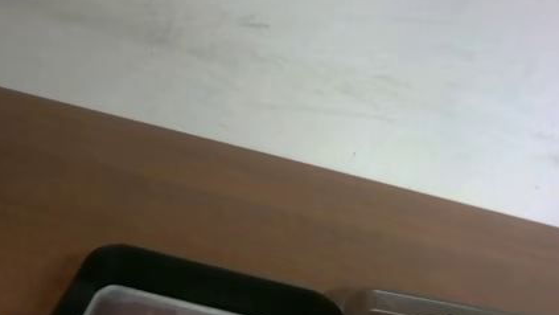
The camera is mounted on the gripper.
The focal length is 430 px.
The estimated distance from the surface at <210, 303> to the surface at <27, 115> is 40.5 cm.
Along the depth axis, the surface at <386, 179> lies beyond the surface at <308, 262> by 23.9 cm.
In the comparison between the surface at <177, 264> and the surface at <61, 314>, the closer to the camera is the surface at <61, 314>.
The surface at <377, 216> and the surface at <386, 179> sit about 12.6 cm from each other.
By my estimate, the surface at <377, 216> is 54.6 cm from the camera.
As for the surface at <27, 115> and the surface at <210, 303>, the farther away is the surface at <27, 115>.
